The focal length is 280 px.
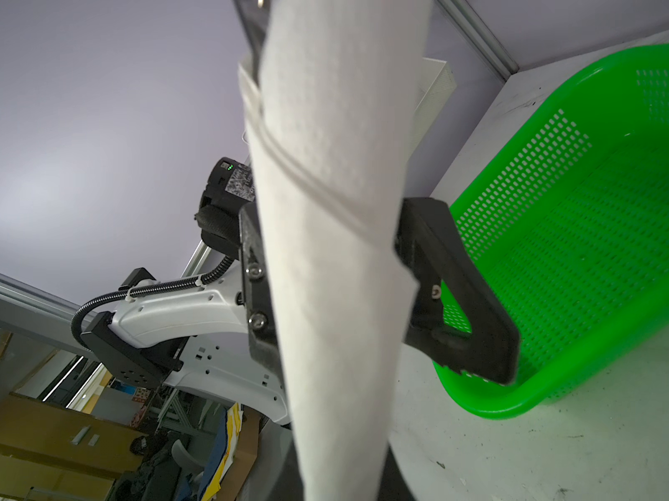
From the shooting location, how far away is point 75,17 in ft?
1.65

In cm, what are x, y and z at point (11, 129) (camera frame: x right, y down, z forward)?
(-62.7, -22.1, 54.4)

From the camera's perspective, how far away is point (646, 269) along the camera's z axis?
0.28 m

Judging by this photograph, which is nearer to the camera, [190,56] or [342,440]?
[342,440]

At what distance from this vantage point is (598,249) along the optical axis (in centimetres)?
33.1

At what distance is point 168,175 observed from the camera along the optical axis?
61.8 cm

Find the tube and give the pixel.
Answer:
[331, 217]

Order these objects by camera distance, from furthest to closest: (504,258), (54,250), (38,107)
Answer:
(54,250), (38,107), (504,258)

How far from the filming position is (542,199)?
40.3 cm

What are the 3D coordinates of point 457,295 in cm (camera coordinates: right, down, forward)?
(4.0, 1.4, 9.2)

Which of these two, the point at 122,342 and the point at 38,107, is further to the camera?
the point at 38,107

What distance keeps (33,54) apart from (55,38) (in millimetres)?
50

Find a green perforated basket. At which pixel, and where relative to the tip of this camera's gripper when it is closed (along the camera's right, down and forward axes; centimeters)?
(591, 217), offset (32.5, -8.7, 25.7)

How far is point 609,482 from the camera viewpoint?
0.24 metres

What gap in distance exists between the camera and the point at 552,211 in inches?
15.81

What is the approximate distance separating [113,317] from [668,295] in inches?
20.07

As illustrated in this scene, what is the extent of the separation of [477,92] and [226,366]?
2.532 feet

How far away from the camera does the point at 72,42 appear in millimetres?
514

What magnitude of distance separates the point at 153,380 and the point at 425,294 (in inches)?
15.42
